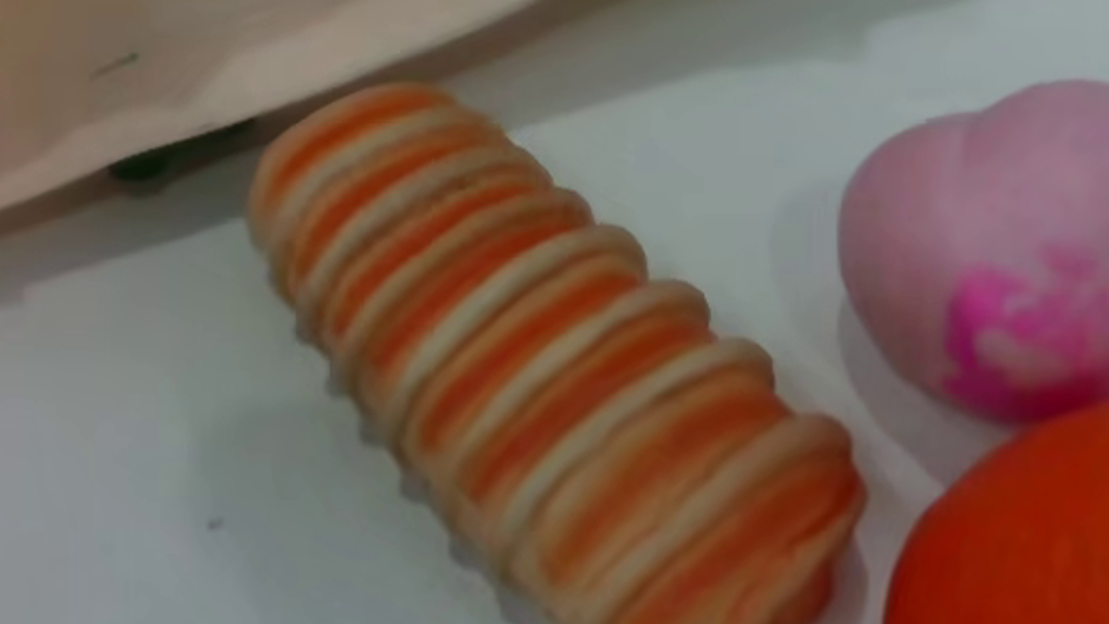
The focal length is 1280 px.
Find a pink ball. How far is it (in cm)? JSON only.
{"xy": [975, 220], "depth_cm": 22.4}
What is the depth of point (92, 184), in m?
0.318
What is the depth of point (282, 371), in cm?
28.2
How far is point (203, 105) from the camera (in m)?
0.284
